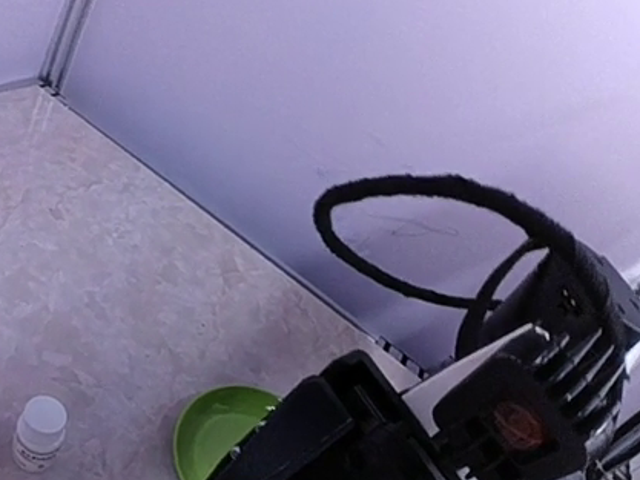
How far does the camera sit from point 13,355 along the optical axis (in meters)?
0.38

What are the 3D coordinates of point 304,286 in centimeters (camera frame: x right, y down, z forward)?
(-2.0, 6.0, 71.1)

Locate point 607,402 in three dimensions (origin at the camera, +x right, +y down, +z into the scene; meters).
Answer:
(0.066, 0.035, 0.109)

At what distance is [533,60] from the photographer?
56.2cm

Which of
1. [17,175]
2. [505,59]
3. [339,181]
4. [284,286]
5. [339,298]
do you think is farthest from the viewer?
[339,298]

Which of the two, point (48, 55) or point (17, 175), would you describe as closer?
point (17, 175)

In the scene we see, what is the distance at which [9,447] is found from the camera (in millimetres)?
321

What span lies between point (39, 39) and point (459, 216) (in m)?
0.64

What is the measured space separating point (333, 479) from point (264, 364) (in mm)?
365

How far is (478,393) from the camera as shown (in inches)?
5.04

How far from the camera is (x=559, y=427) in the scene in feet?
0.36

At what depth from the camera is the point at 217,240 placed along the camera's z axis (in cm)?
64.5

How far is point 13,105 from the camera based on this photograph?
0.63 meters

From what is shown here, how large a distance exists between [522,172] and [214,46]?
1.382 feet

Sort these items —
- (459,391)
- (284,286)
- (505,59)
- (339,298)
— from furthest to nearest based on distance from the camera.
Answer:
(339,298) > (284,286) > (505,59) > (459,391)

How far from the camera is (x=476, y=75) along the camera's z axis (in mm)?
590

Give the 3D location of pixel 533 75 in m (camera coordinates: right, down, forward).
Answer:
(0.243, -0.187, 0.568)

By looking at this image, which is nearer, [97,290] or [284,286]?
[97,290]

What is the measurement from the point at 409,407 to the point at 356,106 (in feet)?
1.71

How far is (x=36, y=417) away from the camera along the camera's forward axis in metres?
0.29

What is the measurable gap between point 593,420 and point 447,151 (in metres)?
0.56

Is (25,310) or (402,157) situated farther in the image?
(402,157)

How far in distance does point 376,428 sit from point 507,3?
0.54 metres
